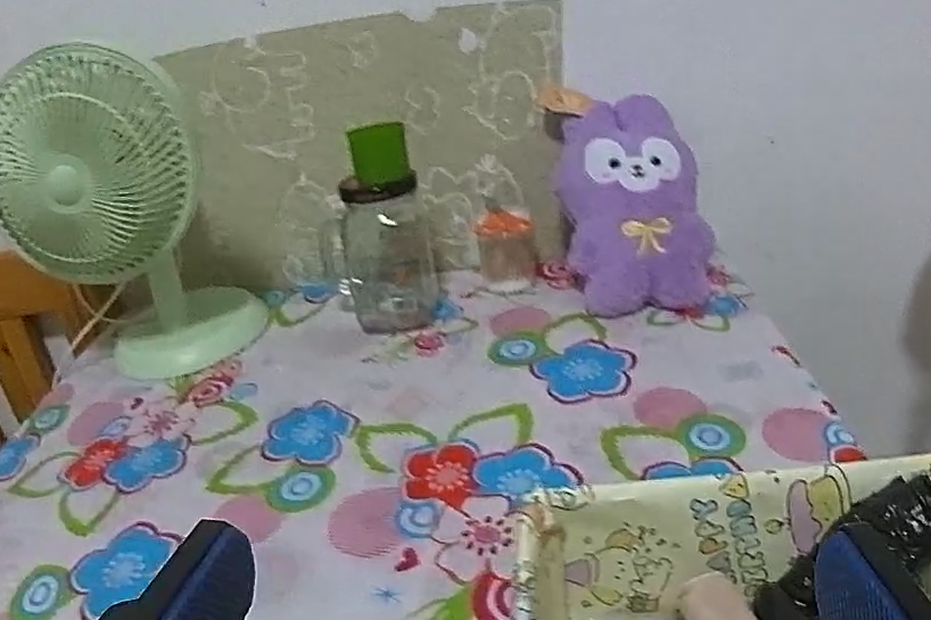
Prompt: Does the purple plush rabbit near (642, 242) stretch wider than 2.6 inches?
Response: yes

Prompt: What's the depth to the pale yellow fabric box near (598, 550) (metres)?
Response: approximately 0.300 metres

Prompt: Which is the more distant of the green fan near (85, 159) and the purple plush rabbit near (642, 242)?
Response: the purple plush rabbit

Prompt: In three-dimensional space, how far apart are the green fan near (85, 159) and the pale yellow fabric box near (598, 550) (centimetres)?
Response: approximately 47.9 centimetres

